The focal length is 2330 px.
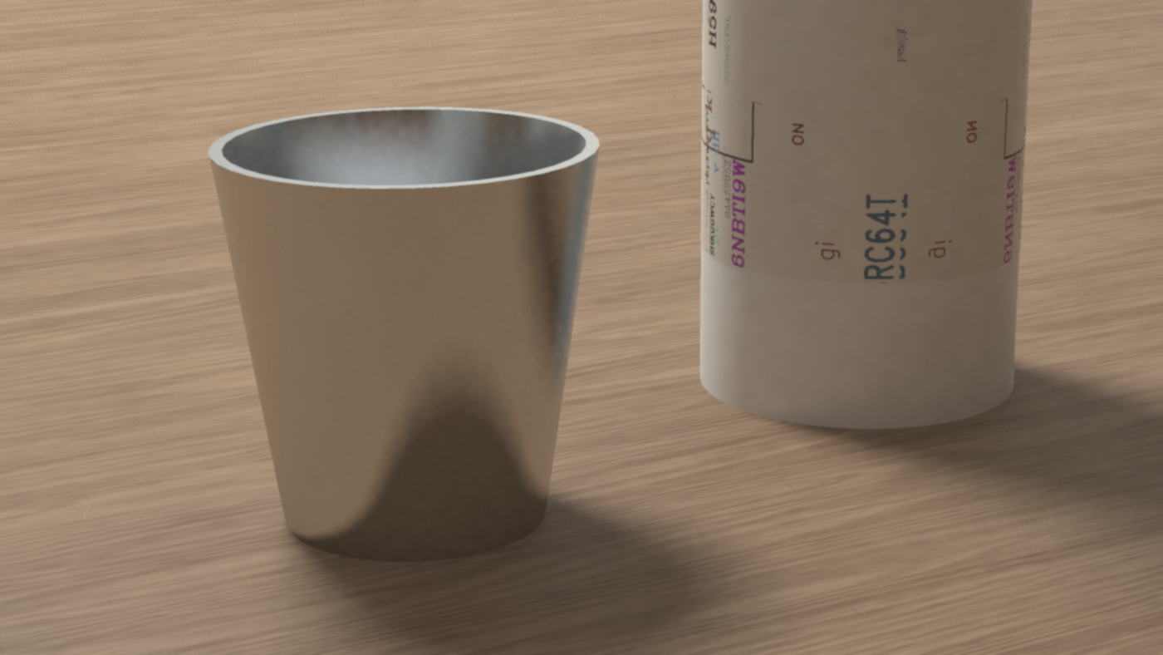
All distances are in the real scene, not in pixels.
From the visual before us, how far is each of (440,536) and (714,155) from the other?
151 mm

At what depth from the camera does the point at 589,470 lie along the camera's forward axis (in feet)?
1.927

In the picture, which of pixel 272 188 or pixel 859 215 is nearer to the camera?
pixel 272 188

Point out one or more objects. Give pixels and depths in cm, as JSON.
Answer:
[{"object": "cup", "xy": [409, 317], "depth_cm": 50.4}]

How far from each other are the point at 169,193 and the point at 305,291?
15.49 inches

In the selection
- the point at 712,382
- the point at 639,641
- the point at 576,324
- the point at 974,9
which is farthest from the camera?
the point at 576,324

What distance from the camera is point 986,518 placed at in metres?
0.554

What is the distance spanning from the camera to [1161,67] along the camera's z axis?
3.703 ft

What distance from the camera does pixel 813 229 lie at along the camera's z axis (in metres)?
0.605

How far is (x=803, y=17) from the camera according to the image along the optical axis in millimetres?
591

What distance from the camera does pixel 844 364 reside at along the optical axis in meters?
0.613

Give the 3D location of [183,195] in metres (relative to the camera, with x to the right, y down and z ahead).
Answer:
(-0.151, -0.050, 0.882)

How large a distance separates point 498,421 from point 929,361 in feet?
0.473

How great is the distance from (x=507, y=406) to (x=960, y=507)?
0.385ft

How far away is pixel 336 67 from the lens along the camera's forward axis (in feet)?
3.754

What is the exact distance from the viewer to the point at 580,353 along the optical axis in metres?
0.684

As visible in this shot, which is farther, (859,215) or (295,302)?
(859,215)

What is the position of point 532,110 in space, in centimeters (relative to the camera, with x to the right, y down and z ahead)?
(-2.2, -9.6, 103.6)
